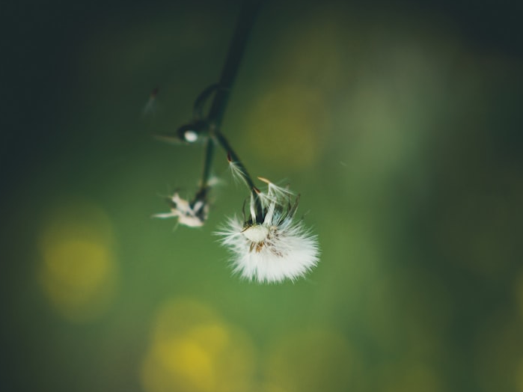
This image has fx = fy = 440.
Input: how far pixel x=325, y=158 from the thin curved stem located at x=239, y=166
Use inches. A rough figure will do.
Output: 2 inches.
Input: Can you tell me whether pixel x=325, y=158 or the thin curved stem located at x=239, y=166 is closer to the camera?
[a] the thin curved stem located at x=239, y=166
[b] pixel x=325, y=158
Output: a
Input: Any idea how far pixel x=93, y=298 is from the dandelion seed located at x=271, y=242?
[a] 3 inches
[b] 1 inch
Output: a
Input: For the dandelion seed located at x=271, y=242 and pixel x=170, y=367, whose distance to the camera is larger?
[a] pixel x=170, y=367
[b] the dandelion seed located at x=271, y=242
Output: a
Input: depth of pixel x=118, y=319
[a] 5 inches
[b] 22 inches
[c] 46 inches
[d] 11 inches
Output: a
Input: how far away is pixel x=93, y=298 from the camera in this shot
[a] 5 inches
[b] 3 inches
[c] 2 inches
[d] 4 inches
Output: a
